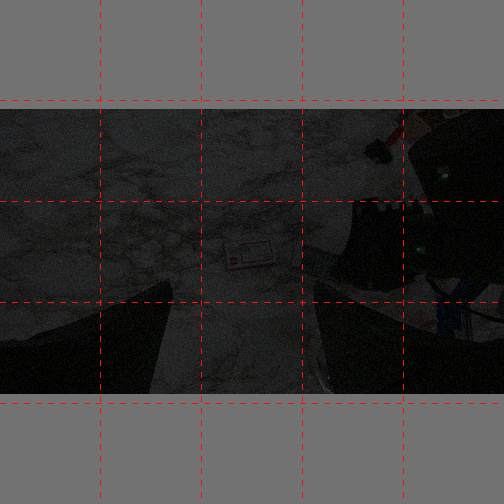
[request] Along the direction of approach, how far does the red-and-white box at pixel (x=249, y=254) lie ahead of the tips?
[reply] 138 millimeters
